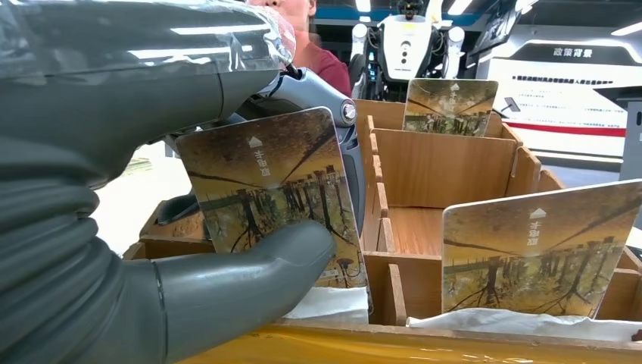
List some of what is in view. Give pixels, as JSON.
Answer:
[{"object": "room key card", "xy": [276, 197]}]

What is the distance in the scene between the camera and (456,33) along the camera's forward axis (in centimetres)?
180.8

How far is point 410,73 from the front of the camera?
5.956 feet
